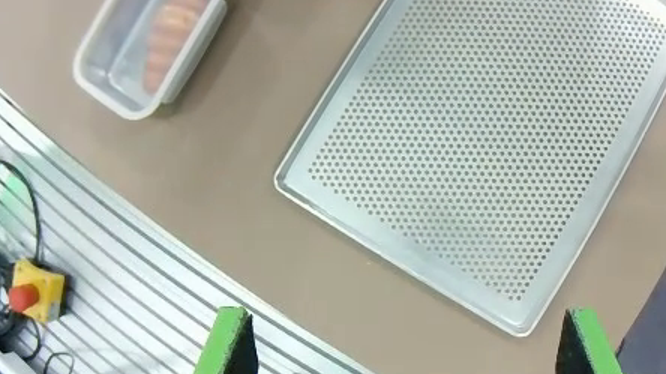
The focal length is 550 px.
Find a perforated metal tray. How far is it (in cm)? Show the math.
Location: (470, 140)
Endpoints: (367, 26), (617, 181)
Apparent size = sqrt((617 - 367)^2 + (181 - 26)^2) = 294 px
Actual size: about 30.9 cm
Depth = focal length * actual size / apparent size = 550 * 30.9 / 294 = 57.8 cm
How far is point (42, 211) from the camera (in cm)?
71.9
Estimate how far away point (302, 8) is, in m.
0.574
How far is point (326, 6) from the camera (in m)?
0.572
